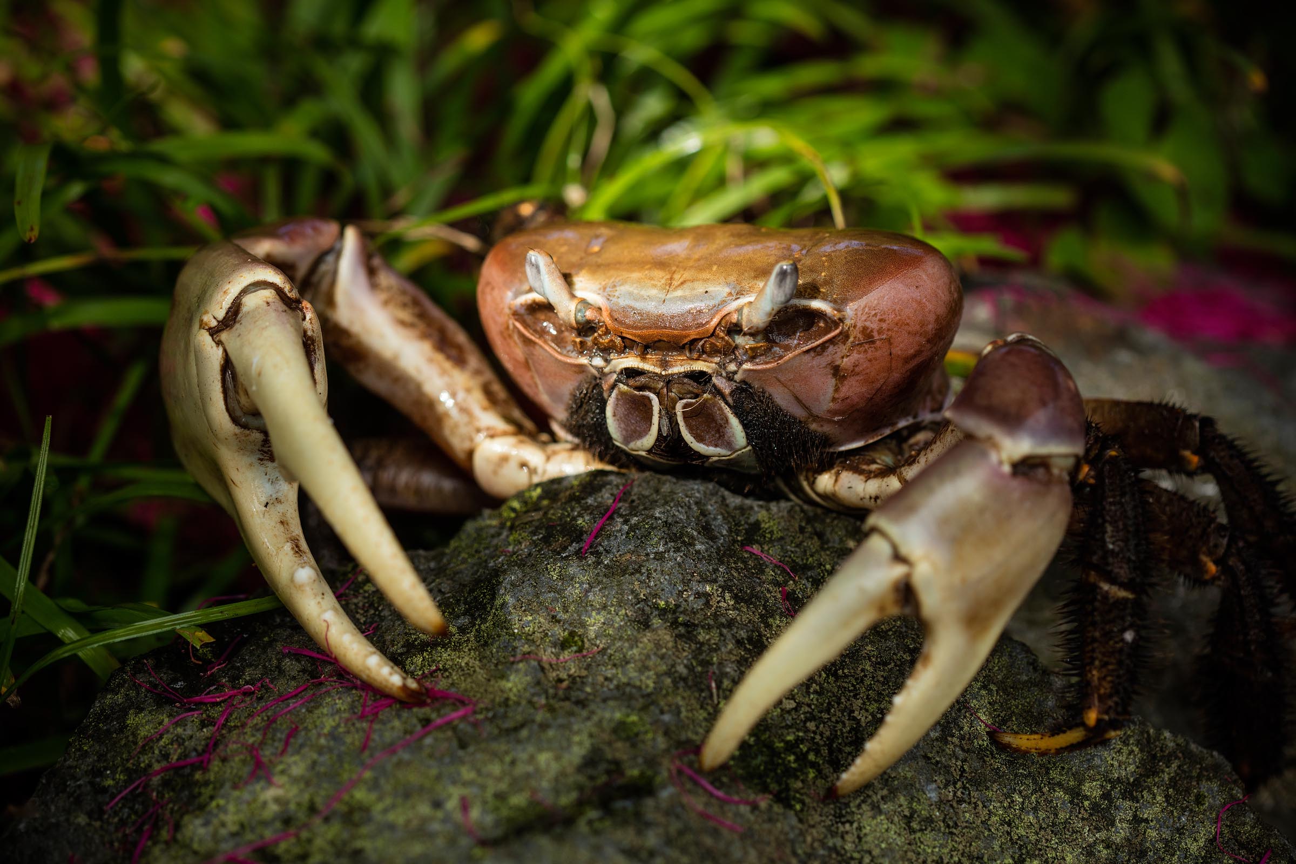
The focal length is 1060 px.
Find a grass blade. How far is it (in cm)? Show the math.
Position in the image: (152, 631)
Edge pixels: (14, 683), (276, 598)
Size in pixels = √((276 − 14)² + (683 − 598)²) = 275 px
True size ≈ 5.0 cm
Distance = focal length × true size / size in pixels = 1060 × 5.0 / 275 = 19.3 cm
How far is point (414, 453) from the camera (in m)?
0.267
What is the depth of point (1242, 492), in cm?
22.9
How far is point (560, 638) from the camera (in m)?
0.178
